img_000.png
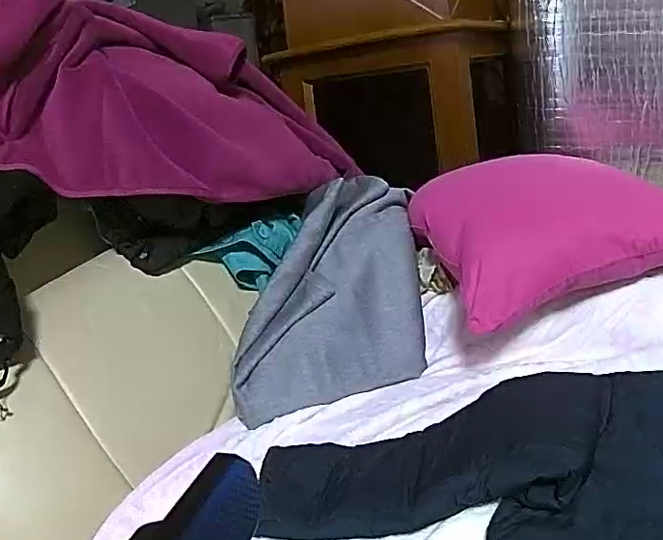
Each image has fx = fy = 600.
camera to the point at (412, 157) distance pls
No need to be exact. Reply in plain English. That's 45 in.
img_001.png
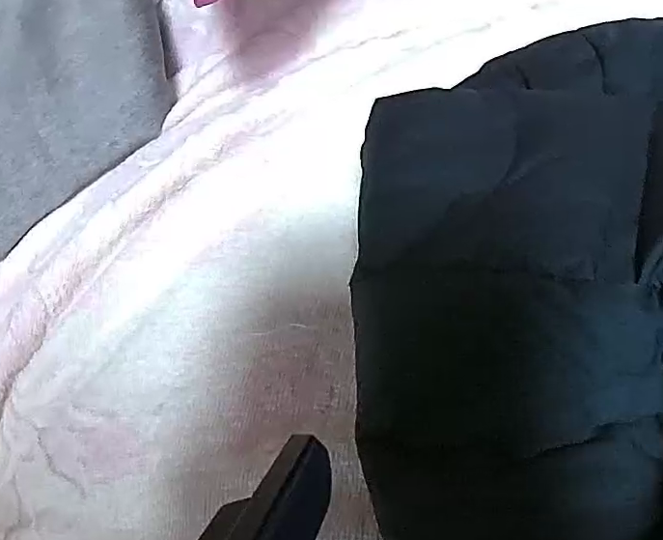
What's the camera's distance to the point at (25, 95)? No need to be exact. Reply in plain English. 14 in or so.
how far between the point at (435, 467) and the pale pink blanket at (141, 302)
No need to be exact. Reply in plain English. Estimated: 6 in.
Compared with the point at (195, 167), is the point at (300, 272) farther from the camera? No.
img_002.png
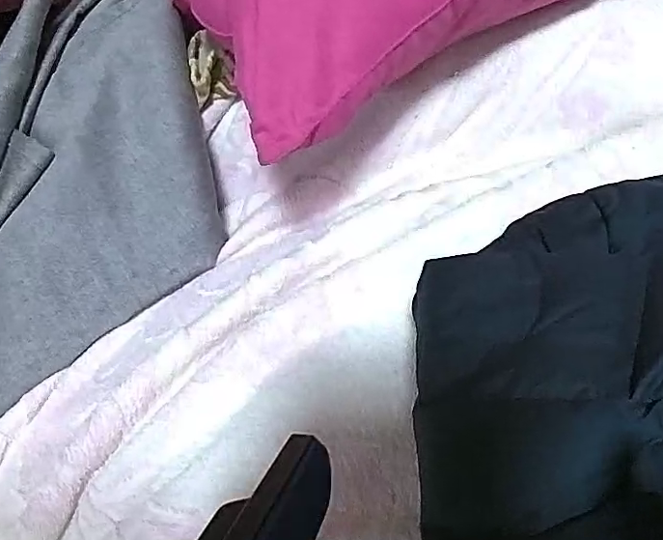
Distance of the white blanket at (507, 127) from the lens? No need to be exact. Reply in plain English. 15 in, roughly.
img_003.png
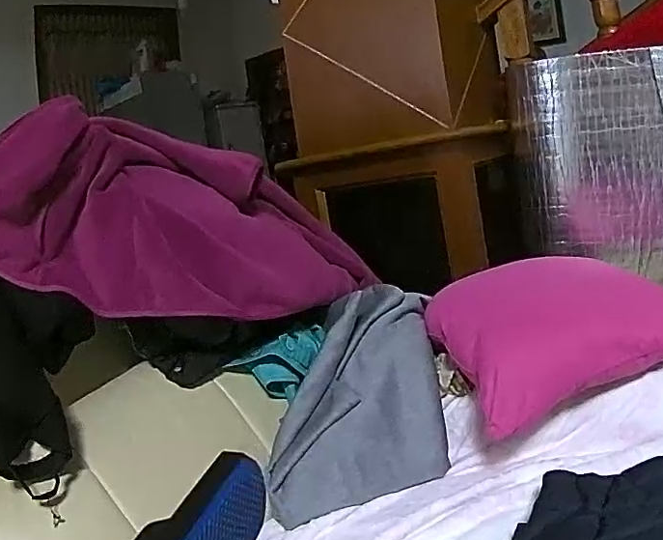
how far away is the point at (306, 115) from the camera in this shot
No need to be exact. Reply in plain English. Close to 50 in.
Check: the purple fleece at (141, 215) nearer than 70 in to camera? Yes.
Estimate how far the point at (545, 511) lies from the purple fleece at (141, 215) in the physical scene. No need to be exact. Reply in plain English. roughly 24 in
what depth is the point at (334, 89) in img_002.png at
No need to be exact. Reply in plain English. It's about 12 in away.
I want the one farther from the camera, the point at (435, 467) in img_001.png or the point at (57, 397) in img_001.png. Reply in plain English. My answer is the point at (57, 397) in img_001.png.
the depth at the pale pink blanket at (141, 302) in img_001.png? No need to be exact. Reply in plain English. 9 in.
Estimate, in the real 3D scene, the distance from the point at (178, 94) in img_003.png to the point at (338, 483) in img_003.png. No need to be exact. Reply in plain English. It's about 155 in.
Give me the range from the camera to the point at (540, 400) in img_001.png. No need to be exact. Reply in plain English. Estimated at 4 in.
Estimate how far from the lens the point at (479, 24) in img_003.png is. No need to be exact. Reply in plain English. 49 in, roughly.
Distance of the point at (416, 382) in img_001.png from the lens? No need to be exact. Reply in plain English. That's 5 in.
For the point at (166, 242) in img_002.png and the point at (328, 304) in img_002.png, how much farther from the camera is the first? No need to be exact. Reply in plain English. It's 4 in deeper.
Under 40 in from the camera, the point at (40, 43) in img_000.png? Yes.
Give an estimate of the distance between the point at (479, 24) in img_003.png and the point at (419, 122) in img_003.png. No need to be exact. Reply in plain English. Best guess: 13 in.
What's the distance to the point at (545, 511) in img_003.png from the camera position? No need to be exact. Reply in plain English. That's 21 in.
